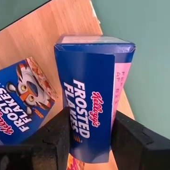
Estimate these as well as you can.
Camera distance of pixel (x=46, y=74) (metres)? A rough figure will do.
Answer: 0.22
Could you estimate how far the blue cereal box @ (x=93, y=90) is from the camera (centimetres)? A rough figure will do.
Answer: 8
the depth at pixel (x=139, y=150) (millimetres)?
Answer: 61
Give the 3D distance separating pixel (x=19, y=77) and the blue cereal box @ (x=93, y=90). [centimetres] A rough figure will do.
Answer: 12
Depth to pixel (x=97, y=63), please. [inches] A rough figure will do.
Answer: 3
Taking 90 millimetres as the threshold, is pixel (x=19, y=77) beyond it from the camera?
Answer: yes
